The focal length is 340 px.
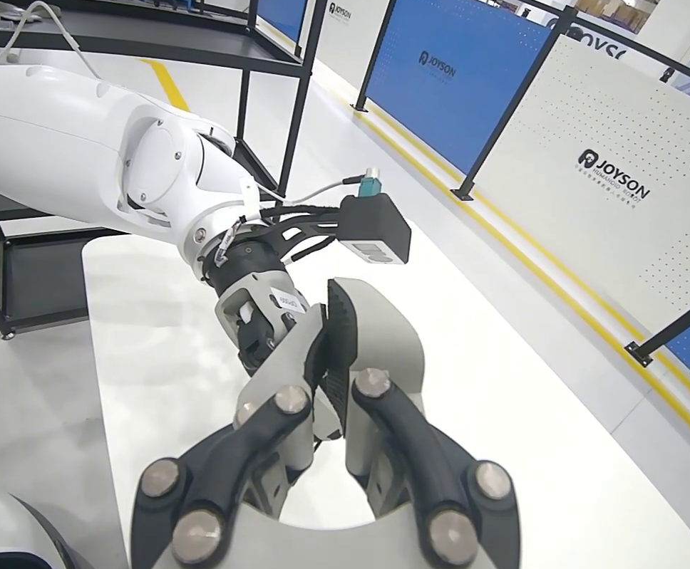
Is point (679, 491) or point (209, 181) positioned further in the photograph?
point (679, 491)

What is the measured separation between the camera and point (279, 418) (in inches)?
3.16

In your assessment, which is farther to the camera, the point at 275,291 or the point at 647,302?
the point at 647,302

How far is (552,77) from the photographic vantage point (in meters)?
1.493

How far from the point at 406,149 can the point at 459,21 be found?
69.8 centimetres

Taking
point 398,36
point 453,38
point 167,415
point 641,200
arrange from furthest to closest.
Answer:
1. point 398,36
2. point 453,38
3. point 641,200
4. point 167,415

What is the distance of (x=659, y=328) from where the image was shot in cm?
141.1

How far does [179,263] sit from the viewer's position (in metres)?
0.446

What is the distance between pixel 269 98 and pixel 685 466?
2715mm

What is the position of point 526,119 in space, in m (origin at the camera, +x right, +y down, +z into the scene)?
(0.860, -0.783, 1.613)

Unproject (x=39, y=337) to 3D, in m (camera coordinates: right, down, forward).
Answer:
(-0.744, 0.130, 0.815)

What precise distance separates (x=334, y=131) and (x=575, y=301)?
1.601 m

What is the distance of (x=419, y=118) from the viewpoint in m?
2.018

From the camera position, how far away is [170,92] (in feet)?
6.155

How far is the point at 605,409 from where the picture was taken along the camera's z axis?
127.6 centimetres

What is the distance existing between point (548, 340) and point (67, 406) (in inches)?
62.92

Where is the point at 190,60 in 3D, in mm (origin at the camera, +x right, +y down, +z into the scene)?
(-291, -418, 626)

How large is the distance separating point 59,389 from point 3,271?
354 millimetres

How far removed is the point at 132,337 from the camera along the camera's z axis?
36.0 centimetres

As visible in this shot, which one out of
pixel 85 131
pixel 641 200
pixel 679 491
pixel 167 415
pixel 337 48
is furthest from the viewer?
pixel 337 48

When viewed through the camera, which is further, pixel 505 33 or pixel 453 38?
pixel 453 38

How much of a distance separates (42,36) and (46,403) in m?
0.711

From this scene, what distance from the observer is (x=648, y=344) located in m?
1.447
